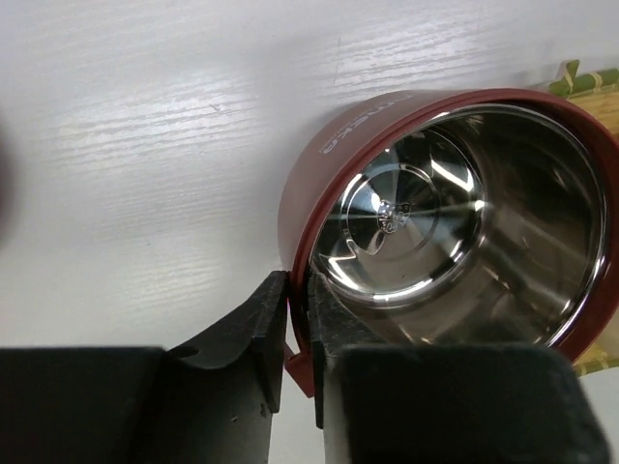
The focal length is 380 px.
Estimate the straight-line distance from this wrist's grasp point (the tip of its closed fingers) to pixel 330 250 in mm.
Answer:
75

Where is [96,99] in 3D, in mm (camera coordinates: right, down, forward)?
(-117, -75, 203)

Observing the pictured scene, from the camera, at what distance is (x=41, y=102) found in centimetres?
20.2

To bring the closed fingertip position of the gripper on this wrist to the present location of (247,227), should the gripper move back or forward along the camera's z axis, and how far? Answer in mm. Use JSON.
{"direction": "forward", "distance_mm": 83}

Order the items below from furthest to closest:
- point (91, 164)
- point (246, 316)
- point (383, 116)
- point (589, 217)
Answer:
point (91, 164) > point (589, 217) > point (383, 116) > point (246, 316)

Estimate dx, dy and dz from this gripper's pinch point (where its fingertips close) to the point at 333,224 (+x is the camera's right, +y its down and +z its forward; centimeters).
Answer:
(1.8, -2.4, 7.0)

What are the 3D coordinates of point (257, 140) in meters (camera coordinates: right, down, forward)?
(-0.031, -0.056, 0.217)

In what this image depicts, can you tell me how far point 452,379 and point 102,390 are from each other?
0.03 m

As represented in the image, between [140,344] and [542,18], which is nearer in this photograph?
[542,18]

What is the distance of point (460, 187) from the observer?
218 millimetres

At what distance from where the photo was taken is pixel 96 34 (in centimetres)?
19.4

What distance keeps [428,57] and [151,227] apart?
189 millimetres

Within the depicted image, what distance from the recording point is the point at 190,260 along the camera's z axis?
23.7 cm

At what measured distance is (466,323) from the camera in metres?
0.21

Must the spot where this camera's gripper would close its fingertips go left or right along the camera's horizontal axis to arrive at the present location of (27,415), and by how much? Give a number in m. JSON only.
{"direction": "left", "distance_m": 0.018}

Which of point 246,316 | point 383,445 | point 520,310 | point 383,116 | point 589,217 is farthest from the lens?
point 520,310

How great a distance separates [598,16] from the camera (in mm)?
210

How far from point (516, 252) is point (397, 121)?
0.12 meters

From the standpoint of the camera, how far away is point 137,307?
9.60 inches

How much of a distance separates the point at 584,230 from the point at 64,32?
270mm

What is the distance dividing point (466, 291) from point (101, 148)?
224 mm

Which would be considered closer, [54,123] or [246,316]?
[246,316]

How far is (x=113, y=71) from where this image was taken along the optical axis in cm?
20.0

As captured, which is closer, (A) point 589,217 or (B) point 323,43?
(A) point 589,217

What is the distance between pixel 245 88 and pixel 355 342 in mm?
172

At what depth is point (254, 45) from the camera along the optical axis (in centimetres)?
20.1

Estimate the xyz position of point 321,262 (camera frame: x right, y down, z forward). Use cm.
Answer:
(0.5, 1.4, 21.9)
